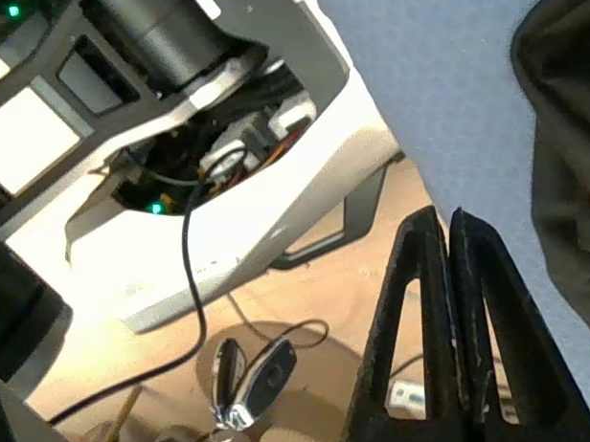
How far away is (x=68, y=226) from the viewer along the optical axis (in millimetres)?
789

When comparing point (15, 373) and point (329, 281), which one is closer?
point (15, 373)

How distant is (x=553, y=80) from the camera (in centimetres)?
16.2

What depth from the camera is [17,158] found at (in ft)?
2.146

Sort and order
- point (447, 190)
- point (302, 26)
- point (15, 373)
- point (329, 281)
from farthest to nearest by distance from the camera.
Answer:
point (329, 281) → point (302, 26) → point (15, 373) → point (447, 190)

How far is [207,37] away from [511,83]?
0.458 metres

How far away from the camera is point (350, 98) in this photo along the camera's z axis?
0.575 m

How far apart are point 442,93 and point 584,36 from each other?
5.2cm

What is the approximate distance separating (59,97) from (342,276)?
1.741 ft

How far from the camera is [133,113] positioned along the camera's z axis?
0.634m

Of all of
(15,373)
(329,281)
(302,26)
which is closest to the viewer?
(15,373)

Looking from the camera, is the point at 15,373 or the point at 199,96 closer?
the point at 15,373

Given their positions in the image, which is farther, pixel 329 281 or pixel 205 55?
pixel 329 281

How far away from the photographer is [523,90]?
0.169 meters

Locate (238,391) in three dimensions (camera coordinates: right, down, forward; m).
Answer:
(-0.031, 0.095, 0.349)

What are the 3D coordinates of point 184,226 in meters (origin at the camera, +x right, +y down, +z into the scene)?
(-0.119, 0.007, 0.709)

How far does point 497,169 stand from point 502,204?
16 mm

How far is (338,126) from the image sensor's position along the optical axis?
59.2cm

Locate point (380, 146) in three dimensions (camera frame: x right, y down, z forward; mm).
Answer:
(85, -73, 610)

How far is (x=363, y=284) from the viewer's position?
1.012m

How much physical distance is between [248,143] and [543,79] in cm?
54.4

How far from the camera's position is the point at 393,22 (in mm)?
194

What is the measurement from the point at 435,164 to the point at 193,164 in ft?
1.750
